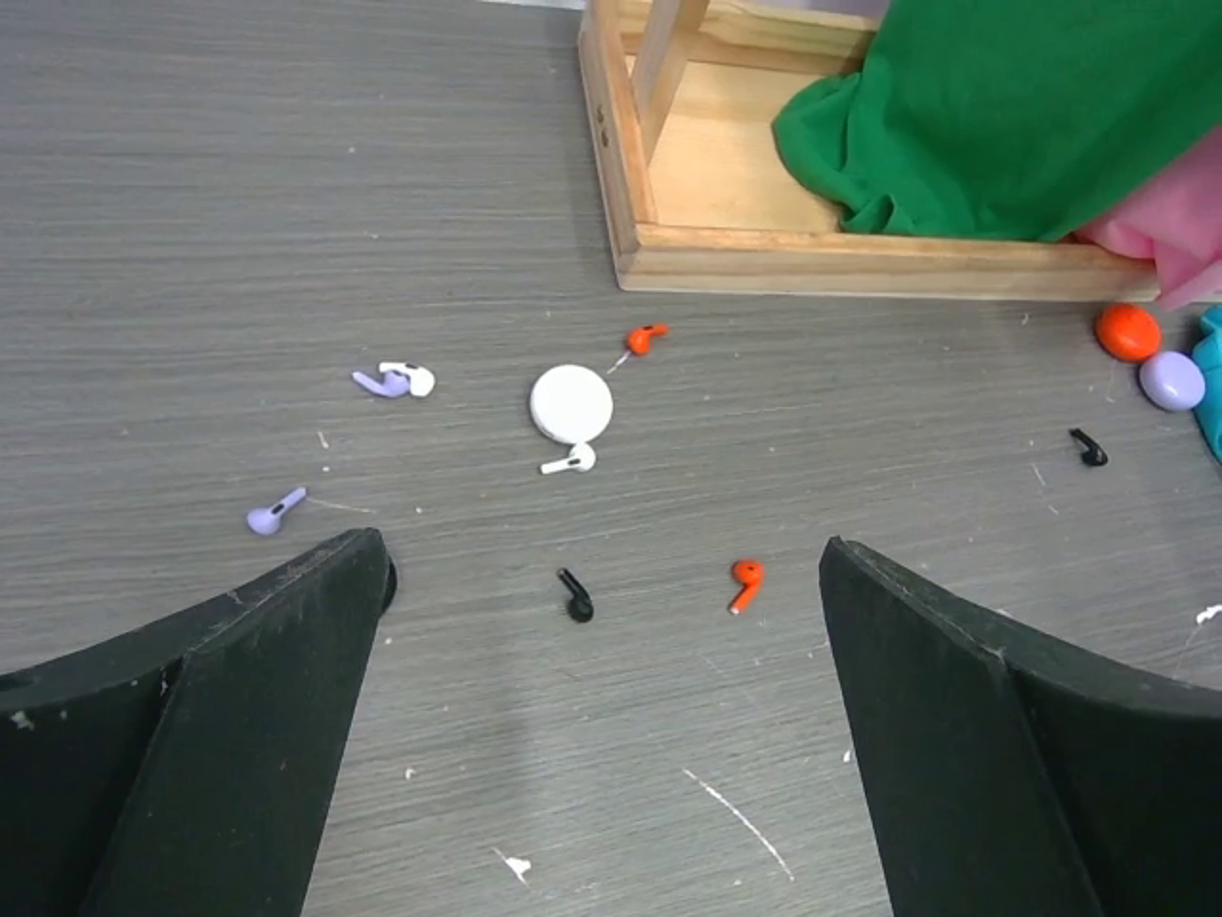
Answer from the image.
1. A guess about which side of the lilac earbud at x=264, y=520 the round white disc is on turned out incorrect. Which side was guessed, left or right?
left
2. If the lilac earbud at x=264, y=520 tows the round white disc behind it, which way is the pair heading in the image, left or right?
left
